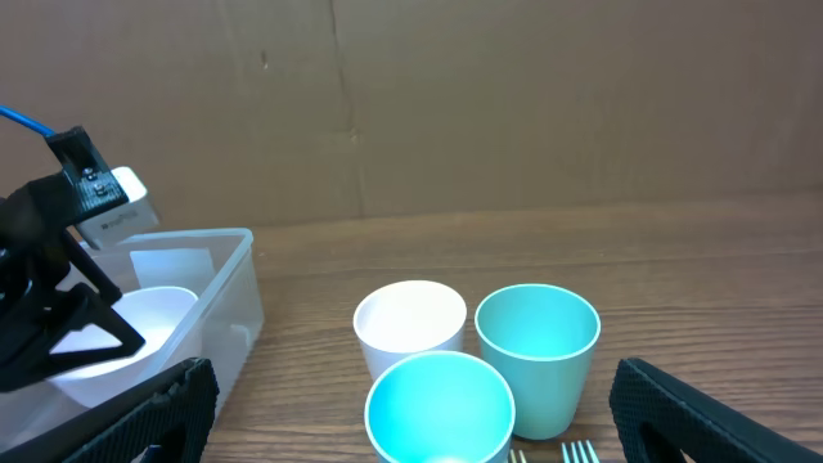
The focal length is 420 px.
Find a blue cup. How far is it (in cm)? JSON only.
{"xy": [441, 400], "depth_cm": 25.2}
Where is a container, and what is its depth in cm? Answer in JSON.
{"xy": [198, 259], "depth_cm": 40.3}
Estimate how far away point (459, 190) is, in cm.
61.4
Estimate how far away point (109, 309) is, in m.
0.262
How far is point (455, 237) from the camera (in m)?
0.555
